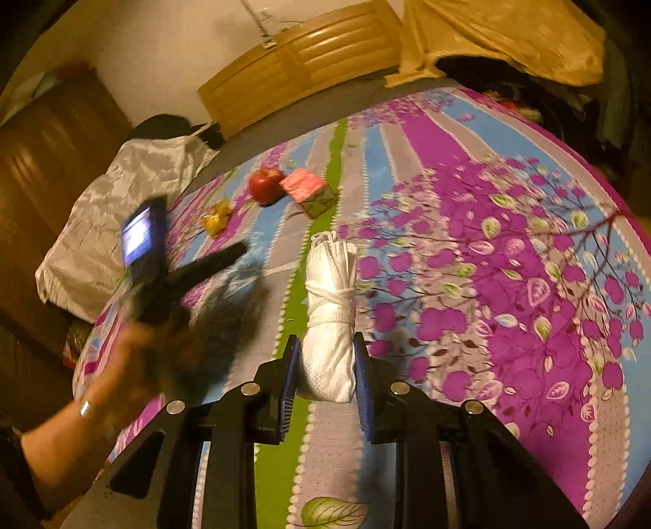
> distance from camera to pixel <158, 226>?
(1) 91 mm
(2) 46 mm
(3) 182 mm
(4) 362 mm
3
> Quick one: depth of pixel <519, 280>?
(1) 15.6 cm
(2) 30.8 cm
1
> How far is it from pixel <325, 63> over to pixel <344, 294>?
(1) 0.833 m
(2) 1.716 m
2
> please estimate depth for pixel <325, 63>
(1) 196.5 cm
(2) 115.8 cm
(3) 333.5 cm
2
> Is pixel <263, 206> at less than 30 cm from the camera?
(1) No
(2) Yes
1
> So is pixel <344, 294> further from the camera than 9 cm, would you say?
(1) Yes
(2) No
1
